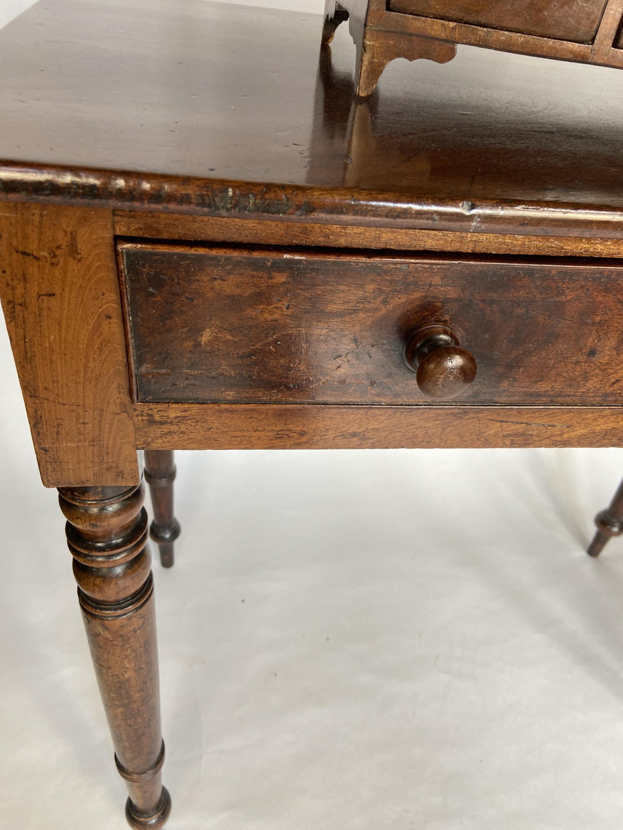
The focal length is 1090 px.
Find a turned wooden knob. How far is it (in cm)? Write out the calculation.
Position in the image: (439, 362)
Endpoints: (417, 330), (461, 392)
Size in the image = sqrt((461 - 417)^2 + (392 - 330)^2) = 76 px
Physical size: about 4.6 cm
Distance = focal length * physical size / size in the image = 1090 * 4.6 / 76 = 66.0 cm
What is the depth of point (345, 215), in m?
0.63
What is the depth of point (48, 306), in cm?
65.0
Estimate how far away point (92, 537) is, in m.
0.74
